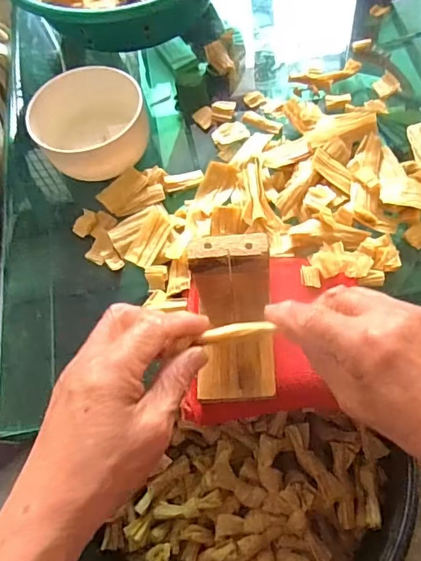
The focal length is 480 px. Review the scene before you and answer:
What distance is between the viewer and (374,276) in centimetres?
40.9

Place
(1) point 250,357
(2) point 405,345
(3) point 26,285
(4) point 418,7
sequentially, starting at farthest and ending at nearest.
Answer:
(4) point 418,7 → (3) point 26,285 → (1) point 250,357 → (2) point 405,345

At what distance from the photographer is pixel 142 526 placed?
0.473 m

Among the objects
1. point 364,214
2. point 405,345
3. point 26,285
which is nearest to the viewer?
point 405,345

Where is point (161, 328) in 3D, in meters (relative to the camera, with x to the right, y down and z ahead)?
(-0.028, 0.029, 0.294)

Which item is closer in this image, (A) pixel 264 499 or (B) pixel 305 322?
(B) pixel 305 322

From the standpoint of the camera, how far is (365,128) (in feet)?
1.512

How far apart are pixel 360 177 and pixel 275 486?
0.304 metres

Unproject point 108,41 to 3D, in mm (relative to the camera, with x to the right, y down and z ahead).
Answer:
(-111, -267, 551)

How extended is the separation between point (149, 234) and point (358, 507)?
1.081 feet

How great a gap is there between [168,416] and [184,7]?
446mm

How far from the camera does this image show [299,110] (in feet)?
1.627

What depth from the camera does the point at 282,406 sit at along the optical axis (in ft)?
1.288

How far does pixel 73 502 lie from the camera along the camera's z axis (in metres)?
0.237

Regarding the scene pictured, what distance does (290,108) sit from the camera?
0.487 metres

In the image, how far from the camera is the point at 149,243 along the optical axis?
44.9cm

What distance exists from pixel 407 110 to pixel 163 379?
718 mm

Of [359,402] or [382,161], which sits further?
[382,161]

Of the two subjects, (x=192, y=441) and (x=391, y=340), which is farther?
(x=192, y=441)

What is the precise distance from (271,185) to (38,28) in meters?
0.400

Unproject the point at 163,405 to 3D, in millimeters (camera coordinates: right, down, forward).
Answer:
(-26, 72, 278)

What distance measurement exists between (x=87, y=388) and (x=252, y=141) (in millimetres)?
325

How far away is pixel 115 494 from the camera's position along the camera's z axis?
0.812 feet
